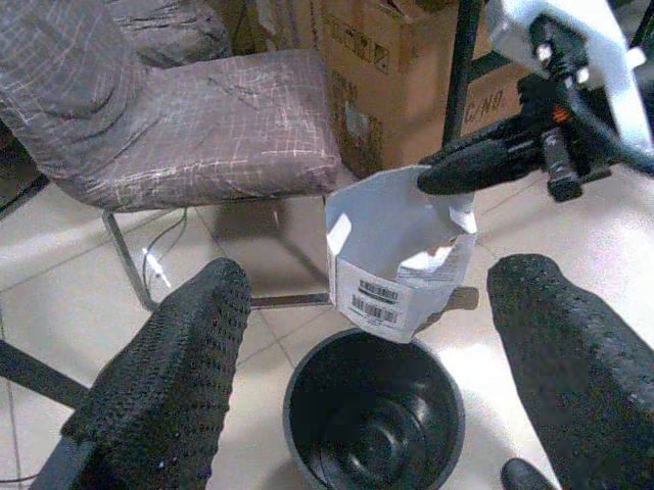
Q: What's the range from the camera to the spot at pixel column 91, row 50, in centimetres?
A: Roughly 73.5 cm.
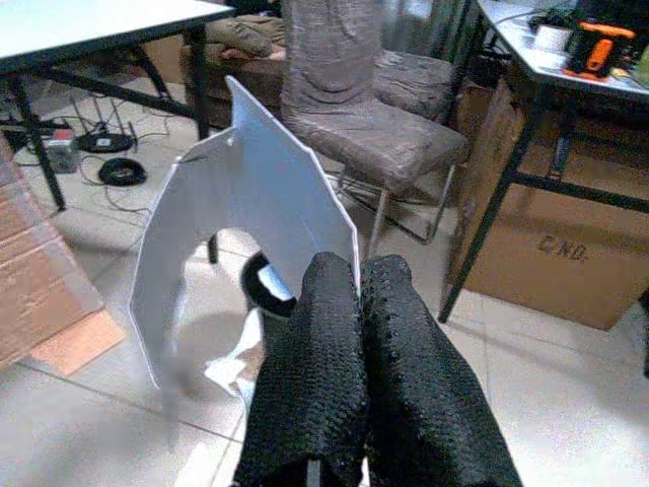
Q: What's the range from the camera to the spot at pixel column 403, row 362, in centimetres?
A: Roughly 6.0 cm.
